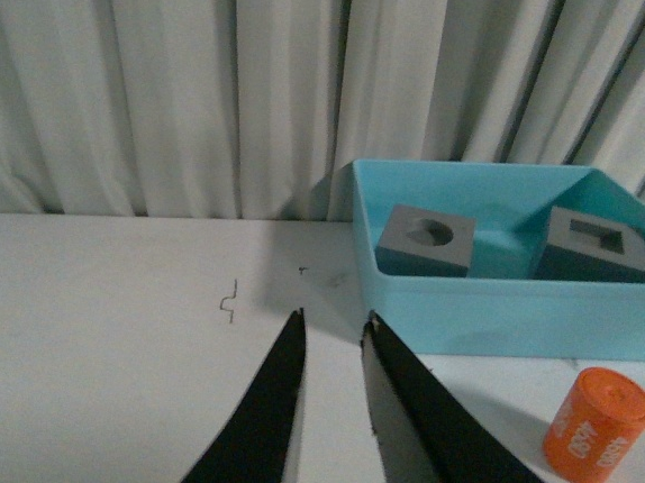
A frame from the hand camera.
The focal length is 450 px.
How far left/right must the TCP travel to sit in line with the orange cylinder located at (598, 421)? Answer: right 20.4 cm
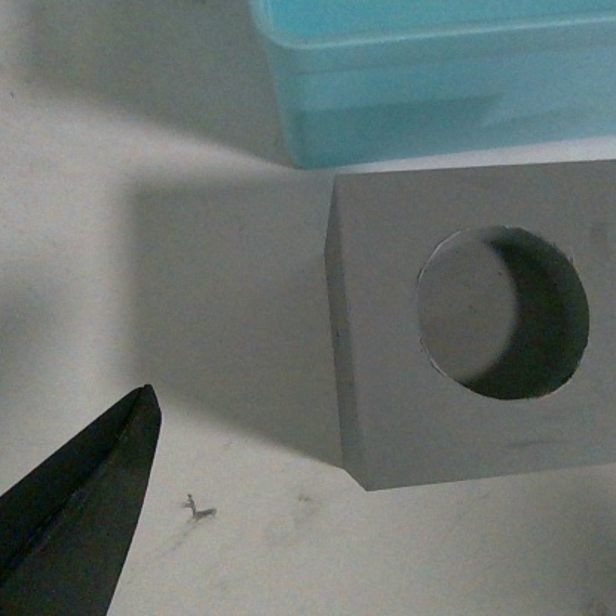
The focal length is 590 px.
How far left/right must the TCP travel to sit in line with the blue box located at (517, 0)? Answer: right 8.3 cm
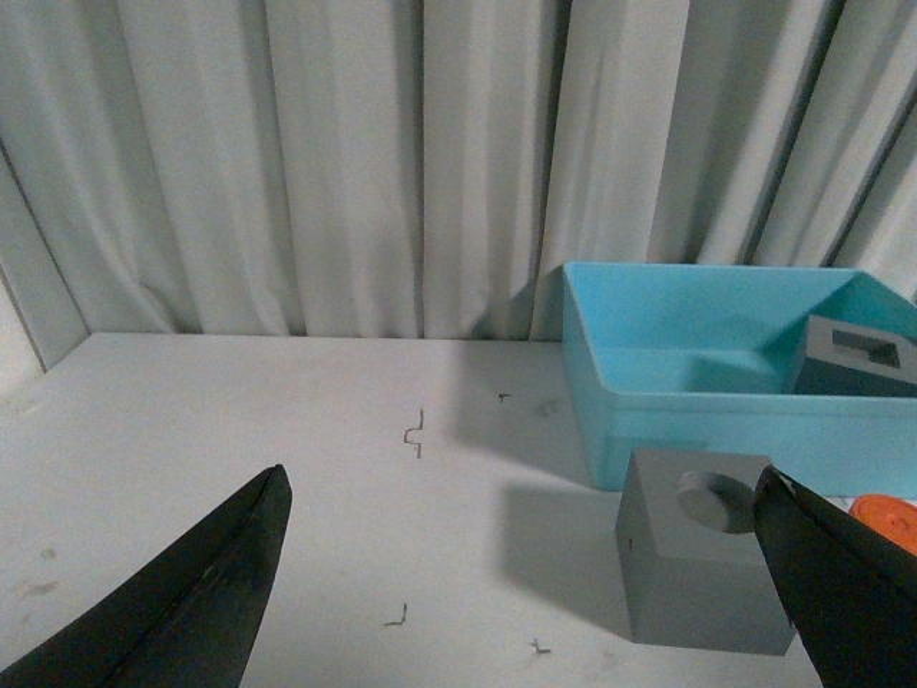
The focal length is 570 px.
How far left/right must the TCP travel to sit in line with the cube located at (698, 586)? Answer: right 12.4 cm
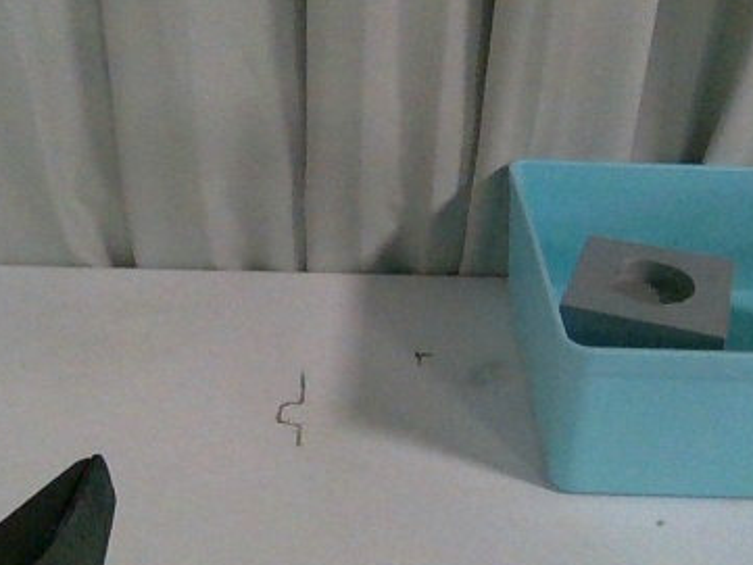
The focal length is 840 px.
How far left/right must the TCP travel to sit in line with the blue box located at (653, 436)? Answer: right 14.4 cm
